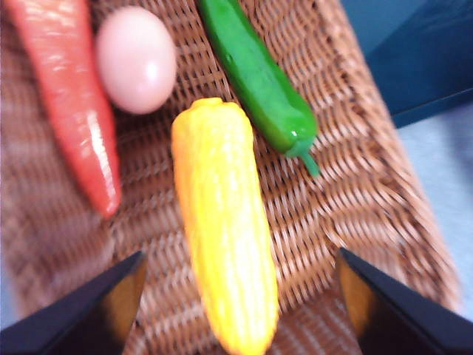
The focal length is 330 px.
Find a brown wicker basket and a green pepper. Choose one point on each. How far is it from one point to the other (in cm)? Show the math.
Brown wicker basket: pixel (365, 206), depth ≈ 19.5 cm
Green pepper: pixel (276, 109), depth ≈ 19.0 cm
Offset in the image plane ≈ 7.6 cm
Depth offset = 19.5 - 19.0 = 0.5 cm
Total distance = sqrt(offset in the image plane^2 + depth offset^2) = sqrt(7.6^2 + 0.5^2) = 7.6 cm
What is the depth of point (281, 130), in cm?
18.9
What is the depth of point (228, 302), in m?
0.17
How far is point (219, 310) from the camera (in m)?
0.17
